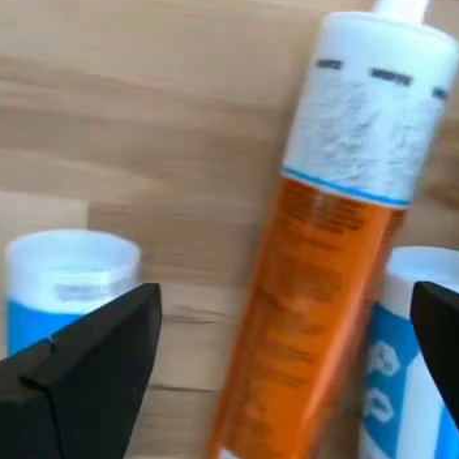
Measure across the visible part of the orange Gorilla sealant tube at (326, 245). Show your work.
Actual size ≈ 4.2 cm
Opposite edges: (267, 228), (384, 262)
Size in the image = √((384 − 267)² + (262 − 228)²) = 122 px
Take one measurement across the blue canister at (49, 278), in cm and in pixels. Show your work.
Actual size ≈ 5.0 cm
Opposite edges: (6, 300), (127, 240)
Size in the image = √((127 − 6)² + (300 − 240)²) = 135 px
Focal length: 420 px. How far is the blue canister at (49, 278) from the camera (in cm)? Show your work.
Depth = focal length × actual size ÷ size in the image = 420 × 5.0 ÷ 135 = 15.6 cm
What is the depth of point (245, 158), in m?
0.178
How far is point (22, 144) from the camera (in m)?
0.173
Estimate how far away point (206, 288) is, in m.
0.192
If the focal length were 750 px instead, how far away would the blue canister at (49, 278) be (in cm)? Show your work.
Depth = focal length × actual size ÷ size in the image = 750 × 5.0 ÷ 135 = 27.8 cm
